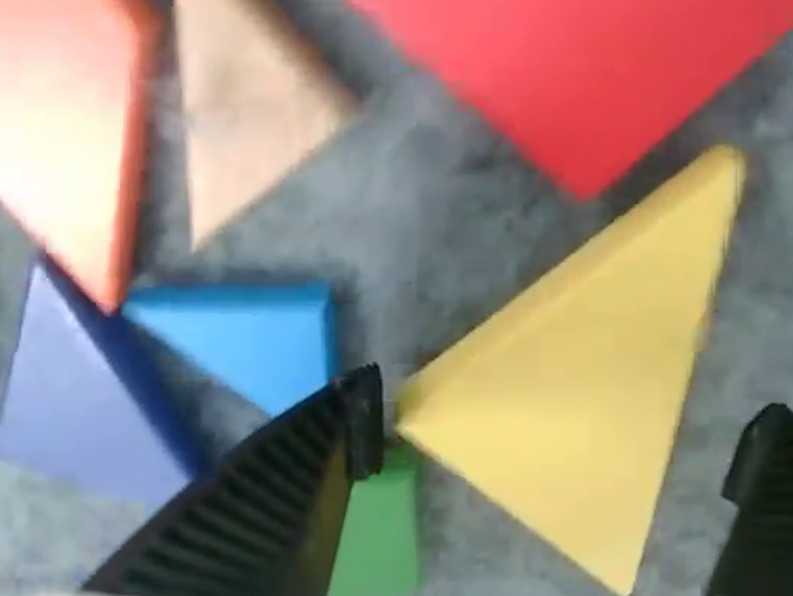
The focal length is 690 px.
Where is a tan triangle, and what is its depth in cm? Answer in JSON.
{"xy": [264, 104], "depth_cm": 9.8}
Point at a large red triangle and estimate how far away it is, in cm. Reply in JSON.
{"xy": [587, 23], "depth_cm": 9.1}
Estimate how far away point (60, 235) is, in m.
0.108
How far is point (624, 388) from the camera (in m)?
0.108
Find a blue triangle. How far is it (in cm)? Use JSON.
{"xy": [264, 340], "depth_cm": 11.7}
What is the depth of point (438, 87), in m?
0.103
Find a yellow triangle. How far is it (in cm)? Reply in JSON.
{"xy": [551, 408], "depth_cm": 11.0}
